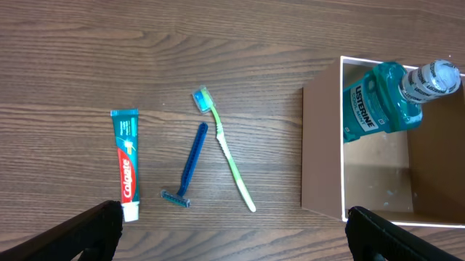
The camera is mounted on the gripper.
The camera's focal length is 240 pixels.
From the wrist camera's view, if the gripper slides right, is it moving toward or away from the toothpaste tube?
Answer: away from
Is 'go right' good advice for getting the gripper to the toothpaste tube, judging by the camera view?
Answer: no
Starting at the middle of the photo, does the path to the bottle at pixel (383, 100) head towards or away from the right border?
Answer: towards
